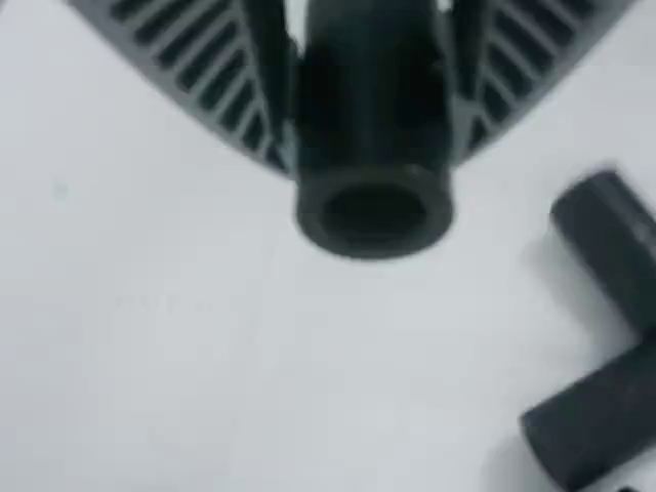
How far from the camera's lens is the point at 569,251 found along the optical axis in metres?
0.221

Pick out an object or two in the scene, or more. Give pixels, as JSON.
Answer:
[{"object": "black sleeve", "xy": [374, 205]}]
